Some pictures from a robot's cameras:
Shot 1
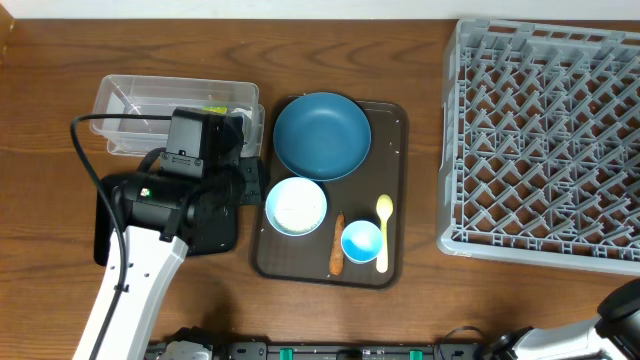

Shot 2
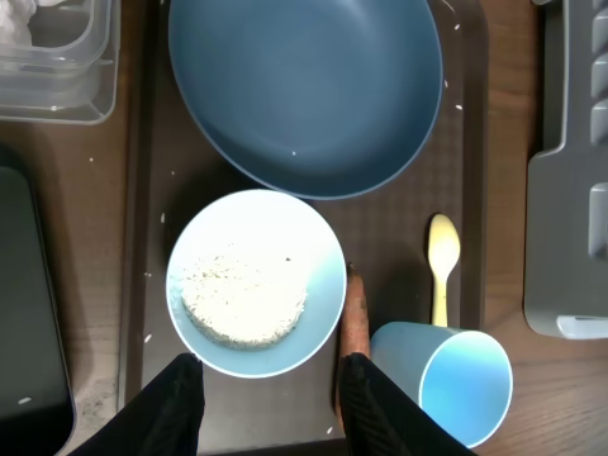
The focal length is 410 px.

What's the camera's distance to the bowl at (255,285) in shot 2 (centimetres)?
29.7 centimetres.
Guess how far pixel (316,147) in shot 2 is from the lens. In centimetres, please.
32.1 centimetres.
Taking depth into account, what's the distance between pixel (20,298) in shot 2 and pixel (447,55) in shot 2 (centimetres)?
39.2 centimetres.
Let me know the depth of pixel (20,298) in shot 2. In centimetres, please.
24.5 centimetres.
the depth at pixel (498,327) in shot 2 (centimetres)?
39.9 centimetres.
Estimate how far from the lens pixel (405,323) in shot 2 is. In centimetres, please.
33.4 centimetres.
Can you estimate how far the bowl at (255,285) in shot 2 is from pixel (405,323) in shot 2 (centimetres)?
12.7 centimetres.
